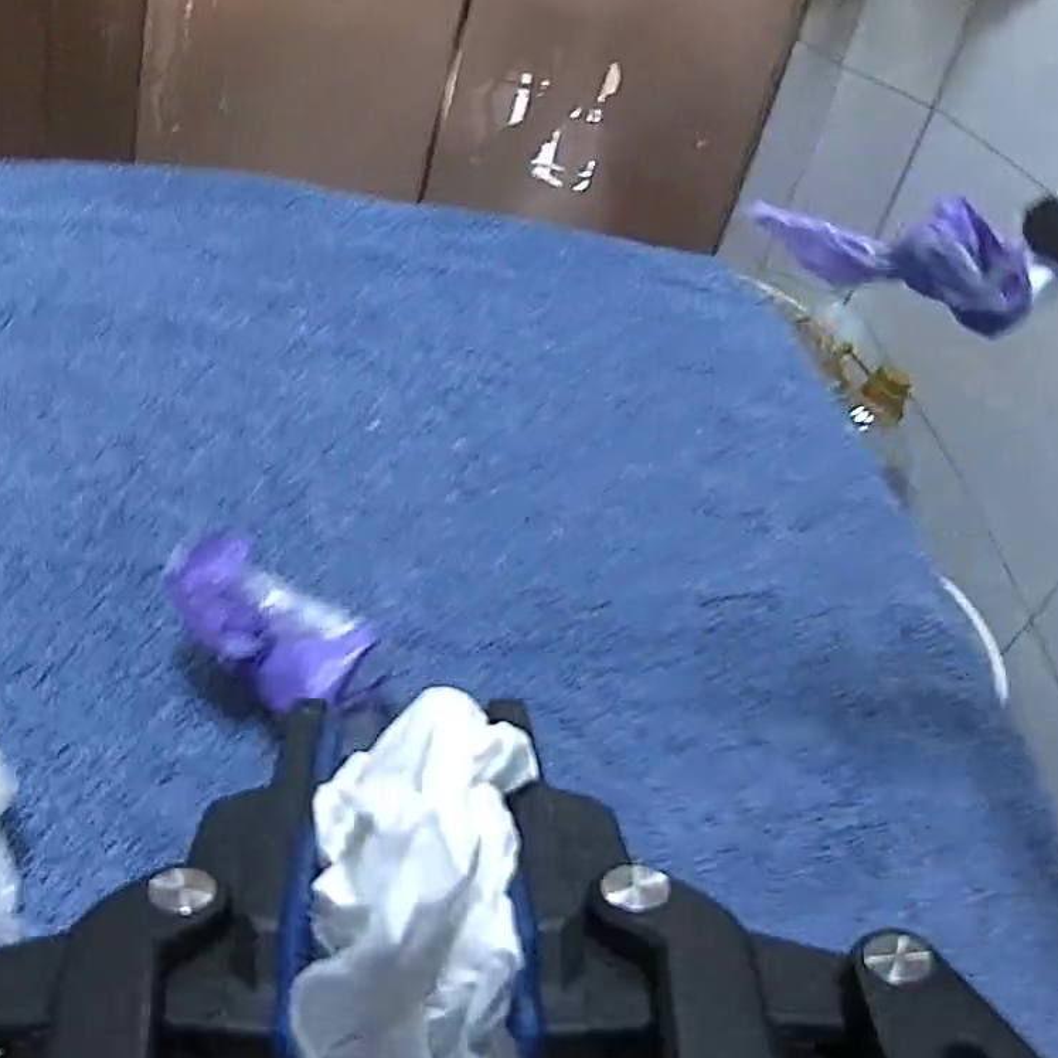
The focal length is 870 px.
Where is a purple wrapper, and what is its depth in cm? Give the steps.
Pixel: (292, 645)
Edge pixels: (230, 672), (291, 585)
Span in the image = √((291 − 230)² + (672 − 585)²) = 106 px
Physical span ≈ 2.9 cm
Distance from the camera = focal length × physical span / span in the image = 870 × 2.9 / 106 = 23.8 cm
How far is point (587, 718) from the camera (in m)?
0.26
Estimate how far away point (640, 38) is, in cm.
105.5
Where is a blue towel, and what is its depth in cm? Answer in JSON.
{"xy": [591, 492], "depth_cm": 34.5}
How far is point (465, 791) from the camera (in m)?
0.10
